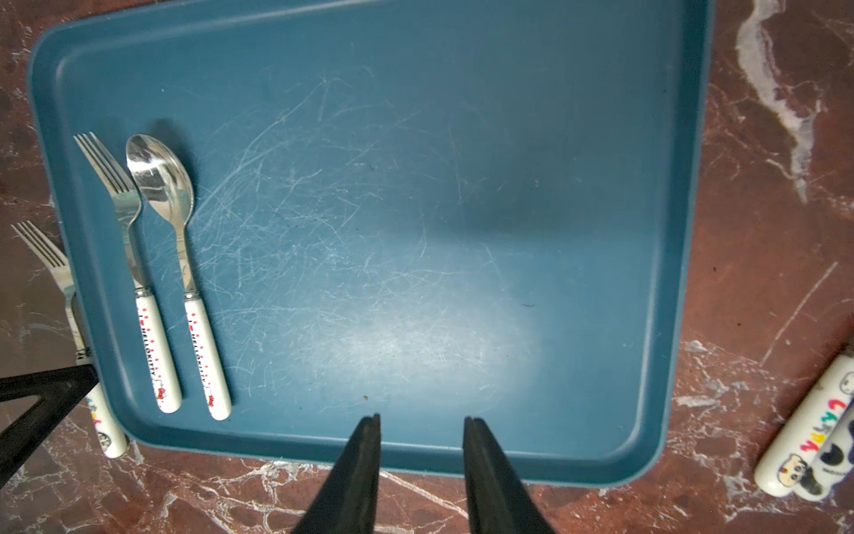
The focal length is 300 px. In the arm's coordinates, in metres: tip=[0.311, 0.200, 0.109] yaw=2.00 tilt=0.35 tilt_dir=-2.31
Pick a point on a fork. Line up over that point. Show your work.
Fork: pixel (111, 173)
Going straight down, the gripper lands at: (443, 331)
Error right in the picture ≈ -0.215 m
Error up in the picture ≈ 0.088 m
Picture right, in the arm's axes = (cos(yaw), sin(yaw)) = (cos(2.00), sin(2.00)) = (-0.416, 0.909)
Picture up, in the arm's axes = (-sin(yaw), cos(yaw)) = (-0.909, -0.416)
Move = error right * picture right + error up * picture up = -0.215 * (-0.416, 0.909) + 0.088 * (-0.909, -0.416) = (0.009, -0.232) m
Goal = tip + move = (0.311, 0.200) + (0.009, -0.232) = (0.320, -0.032) m
Length of the move = sqrt(0.009^2 + (-0.232)^2) = 0.232 m
Lined up before the move (within 0.02 m)? 0.232 >= 0.02, so no
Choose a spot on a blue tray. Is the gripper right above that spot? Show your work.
Blue tray: pixel (440, 160)
Going straight down, the gripper lands at: (443, 331)
Error right in the picture ≈ -0.003 m
Error up in the picture ≈ 0.093 m
Picture right, in the arm's axes = (cos(yaw), sin(yaw)) = (cos(2.00), sin(2.00)) = (-0.416, 0.909)
Picture up, in the arm's axes = (-sin(yaw), cos(yaw)) = (-0.909, -0.416)
Move = error right * picture right + error up * picture up = -0.003 * (-0.416, 0.909) + 0.093 * (-0.909, -0.416) = (-0.083, -0.041) m
Goal = tip + move = (0.311, 0.200) + (-0.083, -0.041) = (0.228, 0.159) m
Length of the move = sqrt((-0.083)^2 + (-0.041)^2) = 0.093 m
Lined up (within 0.02 m)? 0.093 >= 0.02, so no
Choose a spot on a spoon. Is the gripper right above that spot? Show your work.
Spoon: pixel (161, 176)
Going straight down, the gripper lands at: (443, 331)
Error right in the picture ≈ -0.164 m
Error up in the picture ≈ 0.085 m
Picture right, in the arm's axes = (cos(yaw), sin(yaw)) = (cos(2.00), sin(2.00)) = (-0.416, 0.909)
Picture up, in the arm's axes = (-sin(yaw), cos(yaw)) = (-0.909, -0.416)
Move = error right * picture right + error up * picture up = -0.164 * (-0.416, 0.909) + 0.085 * (-0.909, -0.416) = (-0.009, -0.184) m
Goal = tip + move = (0.311, 0.200) + (-0.009, -0.184) = (0.302, 0.016) m
Length of the move = sqrt((-0.009)^2 + (-0.184)^2) = 0.184 m
Lined up (within 0.02 m)? 0.184 >= 0.02, so no
